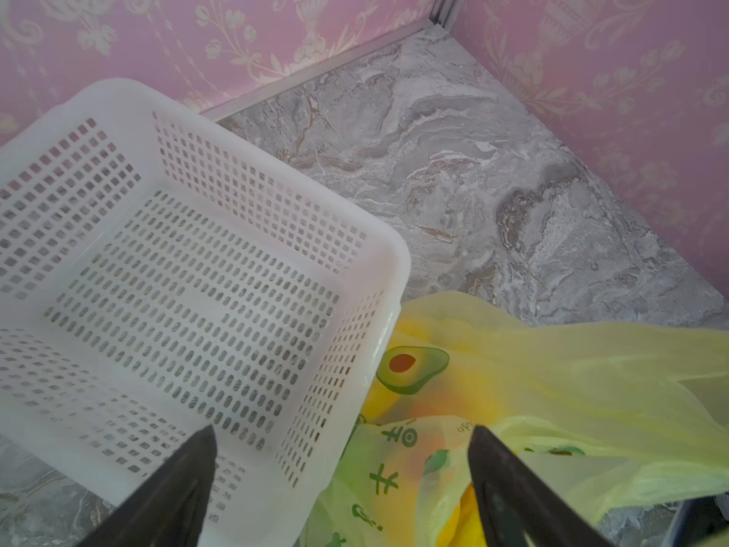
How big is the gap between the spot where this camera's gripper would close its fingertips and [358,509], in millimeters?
164

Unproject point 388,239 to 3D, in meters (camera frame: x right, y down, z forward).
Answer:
(0.021, -0.029, 0.289)

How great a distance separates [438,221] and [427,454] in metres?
0.29

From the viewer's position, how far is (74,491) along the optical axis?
0.830ft

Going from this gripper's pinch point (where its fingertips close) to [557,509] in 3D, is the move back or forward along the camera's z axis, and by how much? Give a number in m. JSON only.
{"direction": "back", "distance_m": 0.028}

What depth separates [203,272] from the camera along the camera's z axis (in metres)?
0.34

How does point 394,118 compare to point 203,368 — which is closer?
point 203,368

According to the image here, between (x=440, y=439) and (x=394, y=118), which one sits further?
(x=394, y=118)

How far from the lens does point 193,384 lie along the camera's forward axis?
30.4 cm

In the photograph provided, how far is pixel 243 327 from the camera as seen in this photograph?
1.078 ft

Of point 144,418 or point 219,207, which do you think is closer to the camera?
point 144,418

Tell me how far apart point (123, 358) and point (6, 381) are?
0.309ft

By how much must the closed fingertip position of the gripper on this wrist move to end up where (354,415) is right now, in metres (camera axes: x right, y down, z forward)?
(0.000, 0.050, 0.136)

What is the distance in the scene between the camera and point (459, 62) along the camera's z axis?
57.3cm

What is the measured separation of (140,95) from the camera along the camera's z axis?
0.918 ft

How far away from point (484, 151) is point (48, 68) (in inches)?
21.78

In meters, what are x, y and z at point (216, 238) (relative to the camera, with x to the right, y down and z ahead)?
(-0.179, -0.040, 0.356)

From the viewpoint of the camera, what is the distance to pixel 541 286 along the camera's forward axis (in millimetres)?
442

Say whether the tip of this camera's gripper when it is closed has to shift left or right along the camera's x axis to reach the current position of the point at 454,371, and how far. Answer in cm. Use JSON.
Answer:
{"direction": "right", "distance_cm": 8.2}

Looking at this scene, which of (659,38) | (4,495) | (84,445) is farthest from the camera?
(659,38)

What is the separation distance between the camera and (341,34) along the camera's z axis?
0.51m

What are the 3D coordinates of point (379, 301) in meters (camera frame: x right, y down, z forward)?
(0.012, 0.023, 0.275)

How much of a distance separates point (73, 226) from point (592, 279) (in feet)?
2.14

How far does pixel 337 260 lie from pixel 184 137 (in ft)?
0.65

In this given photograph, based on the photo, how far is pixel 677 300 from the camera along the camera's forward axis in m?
0.49

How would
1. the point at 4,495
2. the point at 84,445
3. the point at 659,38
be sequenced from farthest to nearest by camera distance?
the point at 659,38 → the point at 4,495 → the point at 84,445

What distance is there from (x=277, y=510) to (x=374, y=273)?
200 mm
